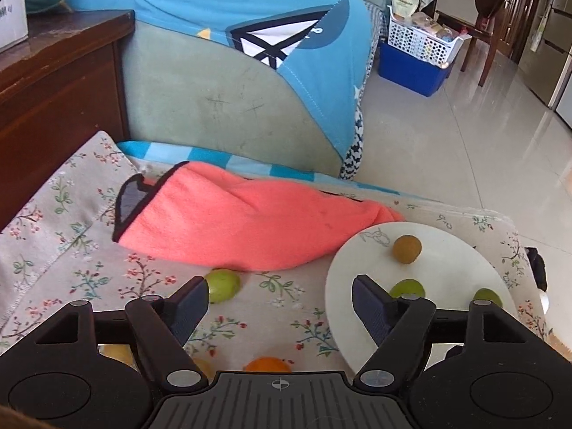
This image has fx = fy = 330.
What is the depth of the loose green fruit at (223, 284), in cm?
27.7
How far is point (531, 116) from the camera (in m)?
1.827
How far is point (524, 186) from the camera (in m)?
1.087
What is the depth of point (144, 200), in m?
0.288
